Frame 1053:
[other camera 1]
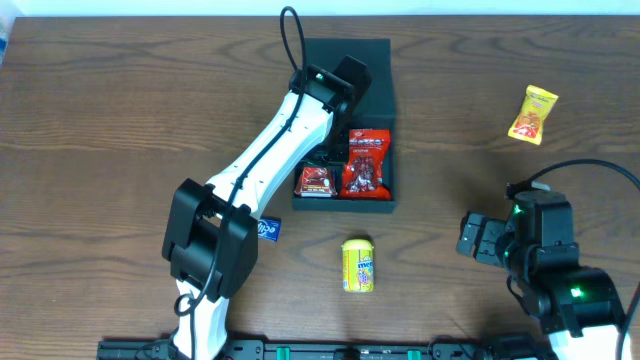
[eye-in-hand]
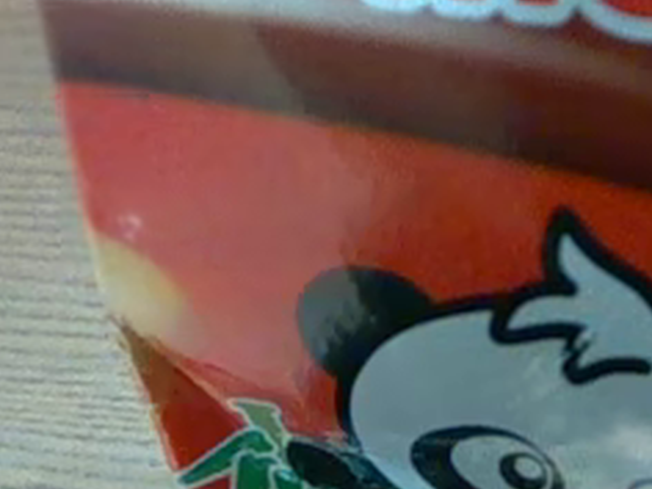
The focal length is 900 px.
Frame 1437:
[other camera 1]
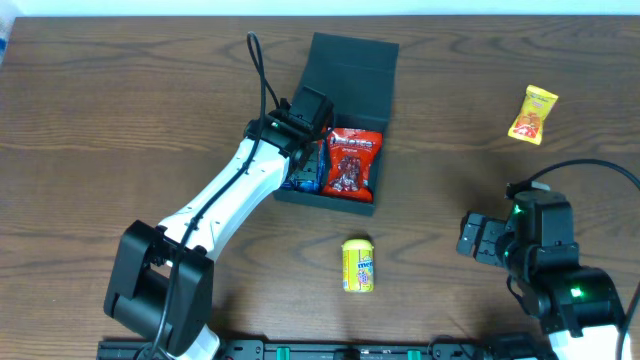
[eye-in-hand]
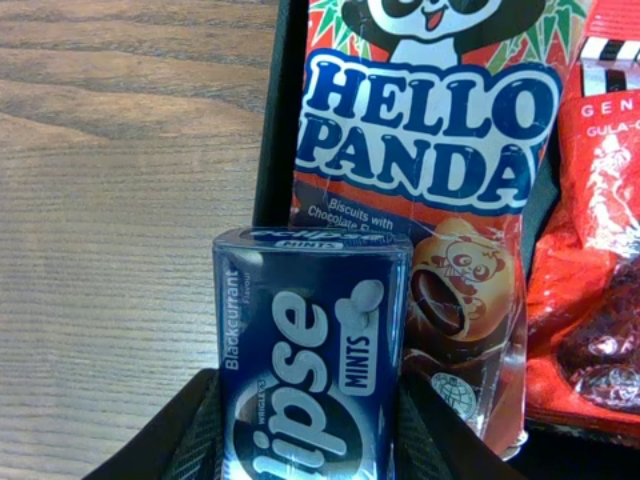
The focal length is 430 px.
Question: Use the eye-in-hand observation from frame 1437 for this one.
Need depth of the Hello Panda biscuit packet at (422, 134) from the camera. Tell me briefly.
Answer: 0.088 meters.

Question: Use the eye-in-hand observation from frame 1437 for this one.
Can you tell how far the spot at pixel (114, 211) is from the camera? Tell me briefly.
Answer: 0.188 meters or so.

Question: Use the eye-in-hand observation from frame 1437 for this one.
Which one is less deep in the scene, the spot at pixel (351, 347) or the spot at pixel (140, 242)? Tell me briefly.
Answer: The spot at pixel (351, 347) is closer to the camera.

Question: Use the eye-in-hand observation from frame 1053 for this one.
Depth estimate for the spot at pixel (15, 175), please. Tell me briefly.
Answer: The depth is 0.215 meters.

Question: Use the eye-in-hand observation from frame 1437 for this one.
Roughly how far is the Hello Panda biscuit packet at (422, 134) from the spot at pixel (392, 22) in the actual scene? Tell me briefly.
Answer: It comes to 0.023 meters.

